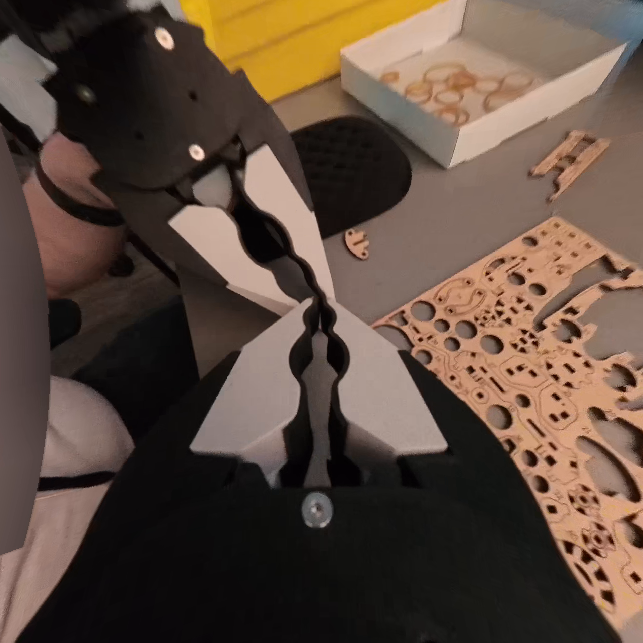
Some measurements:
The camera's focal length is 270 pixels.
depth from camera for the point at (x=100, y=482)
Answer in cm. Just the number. 21.1
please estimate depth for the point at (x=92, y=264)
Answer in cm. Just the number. 26.0
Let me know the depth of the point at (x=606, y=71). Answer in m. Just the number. 0.234
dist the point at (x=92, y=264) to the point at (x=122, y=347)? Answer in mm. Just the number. 131
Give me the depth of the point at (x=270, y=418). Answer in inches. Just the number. 2.8
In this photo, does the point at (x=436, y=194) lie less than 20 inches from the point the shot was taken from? yes
